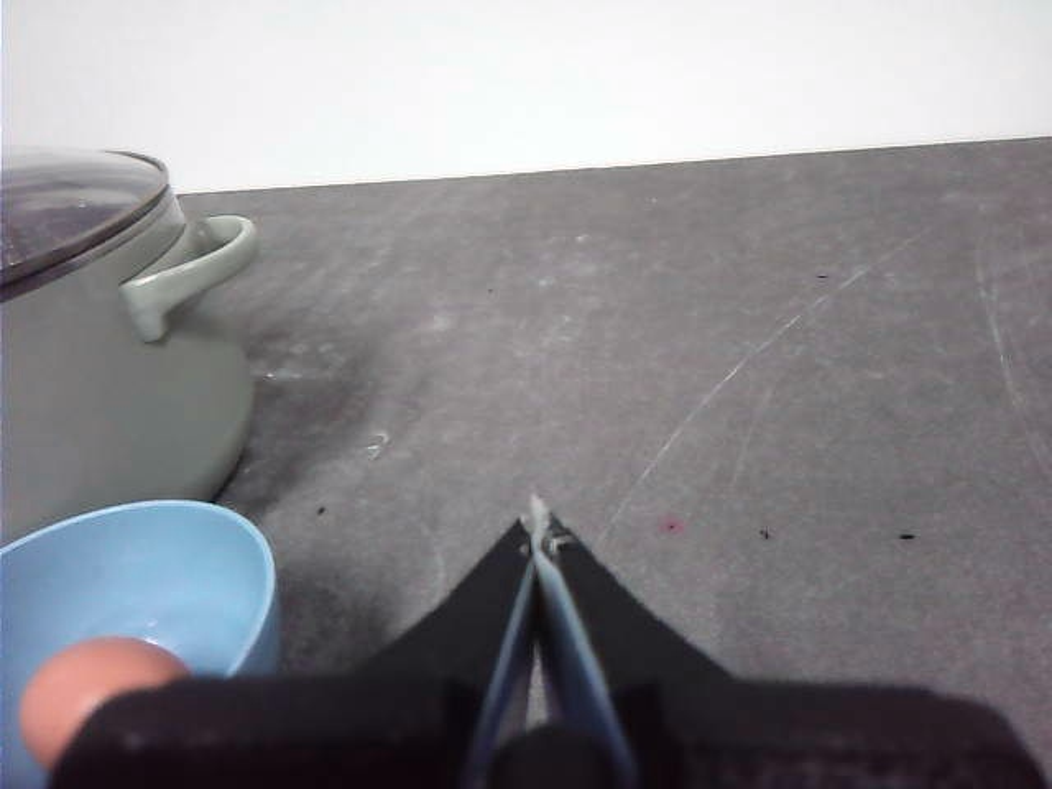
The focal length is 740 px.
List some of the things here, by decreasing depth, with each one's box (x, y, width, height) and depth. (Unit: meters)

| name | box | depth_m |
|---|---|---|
| gray pot | [0, 150, 258, 391] | 0.276 |
| blue bowl | [0, 501, 278, 288] | 0.273 |
| brown egg | [20, 636, 169, 133] | 0.225 |

